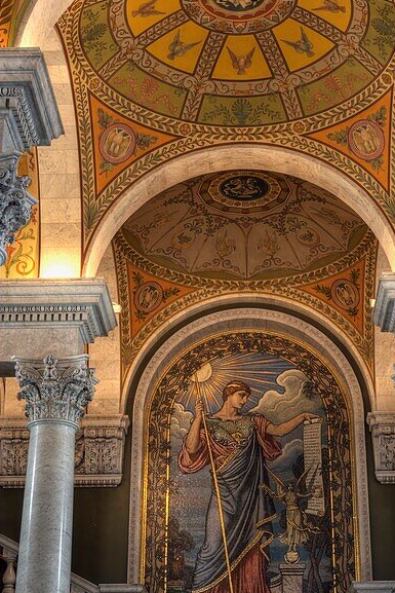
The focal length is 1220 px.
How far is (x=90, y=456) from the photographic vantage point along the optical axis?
1452 centimetres

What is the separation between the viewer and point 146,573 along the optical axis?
1408cm

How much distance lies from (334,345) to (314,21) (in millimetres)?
4716

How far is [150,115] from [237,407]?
4.28 meters

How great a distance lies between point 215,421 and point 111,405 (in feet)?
4.31

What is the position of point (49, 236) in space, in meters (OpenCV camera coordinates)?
(-1.41, -0.57, 11.78)

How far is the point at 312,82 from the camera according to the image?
1233cm

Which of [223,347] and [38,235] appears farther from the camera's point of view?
[223,347]

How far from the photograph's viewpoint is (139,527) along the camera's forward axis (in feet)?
46.8

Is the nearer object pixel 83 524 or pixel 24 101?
pixel 24 101

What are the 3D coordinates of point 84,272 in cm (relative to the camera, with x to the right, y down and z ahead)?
(-107, -22, 1165)

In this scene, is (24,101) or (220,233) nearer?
(24,101)

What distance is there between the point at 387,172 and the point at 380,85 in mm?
841

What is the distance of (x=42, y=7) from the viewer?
8853mm

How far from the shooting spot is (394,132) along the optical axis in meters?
11.8

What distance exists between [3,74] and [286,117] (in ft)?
16.2

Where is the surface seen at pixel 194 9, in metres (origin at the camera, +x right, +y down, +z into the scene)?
(-0.03, -2.76, 11.83)

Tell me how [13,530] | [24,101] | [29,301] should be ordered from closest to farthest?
[24,101], [29,301], [13,530]

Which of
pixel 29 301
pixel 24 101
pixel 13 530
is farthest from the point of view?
pixel 13 530

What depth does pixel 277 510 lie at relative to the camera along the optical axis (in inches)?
569

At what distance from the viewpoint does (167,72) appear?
40.5 ft

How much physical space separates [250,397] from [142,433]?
142 cm

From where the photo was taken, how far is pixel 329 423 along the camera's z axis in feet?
49.0
